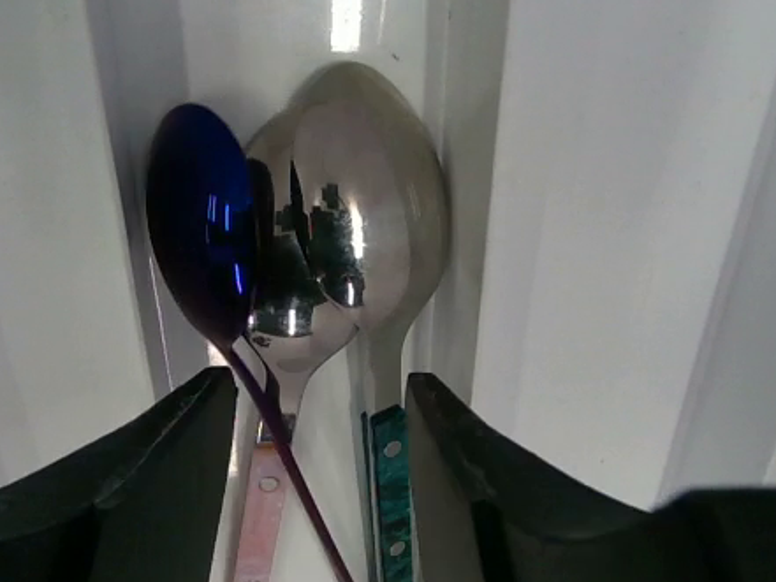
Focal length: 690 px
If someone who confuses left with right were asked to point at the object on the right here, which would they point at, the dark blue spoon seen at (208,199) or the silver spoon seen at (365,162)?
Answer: the dark blue spoon
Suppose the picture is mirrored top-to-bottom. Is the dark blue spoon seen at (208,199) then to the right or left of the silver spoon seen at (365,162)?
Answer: left
